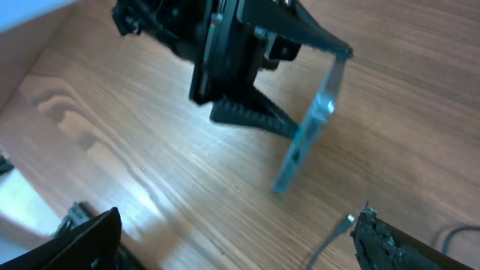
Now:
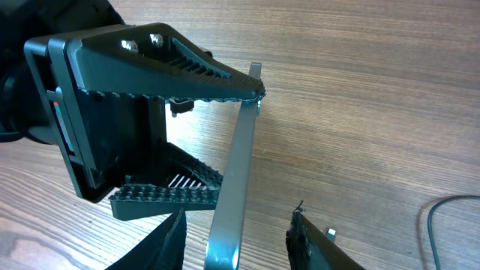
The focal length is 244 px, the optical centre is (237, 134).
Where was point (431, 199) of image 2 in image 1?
[456, 223]
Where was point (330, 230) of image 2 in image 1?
[349, 217]
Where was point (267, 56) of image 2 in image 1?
hidden
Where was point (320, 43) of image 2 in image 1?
[398, 54]
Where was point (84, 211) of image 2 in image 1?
[149, 136]
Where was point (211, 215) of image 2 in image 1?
[251, 171]
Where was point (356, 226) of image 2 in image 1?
hidden
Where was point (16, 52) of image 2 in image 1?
out of view
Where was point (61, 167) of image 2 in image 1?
[141, 96]
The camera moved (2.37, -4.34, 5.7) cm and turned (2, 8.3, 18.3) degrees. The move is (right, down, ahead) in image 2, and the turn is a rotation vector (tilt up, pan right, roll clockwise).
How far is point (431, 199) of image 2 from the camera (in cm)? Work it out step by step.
In image 1: (456, 223)
Lens distortion: small
With the camera's turn undone = (456, 223) rotated by (-2, -8.3, -18.3) degrees = (416, 161)
Parallax in y = 161 - 199 = -38 px
Pixels from centre = 161 - 134 = 27 px
Depth = (focal length * move down - pixels from centre * move ahead) / parallax = (244 * (-4.34) - 27 * 5.7) / (-38) = (-1058.96 - 153.9) / (-38) = -1212.86 / (-38) = 31.9 cm
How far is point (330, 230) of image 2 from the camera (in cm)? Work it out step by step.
In image 1: (349, 217)
Lens distortion: small
With the camera's turn undone = (349, 217) rotated by (-2, -8.3, -18.3) degrees = (330, 189)
Parallax in y = 189 - 230 = -41 px
Pixels from centre = 189 - 134 = 55 px
Depth = (focal length * move down - pixels from centre * move ahead) / parallax = (244 * (-4.34) - 55 * 5.7) / (-41) = (-1058.96 - 313.5) / (-41) = -1372.46 / (-41) = 33.5 cm
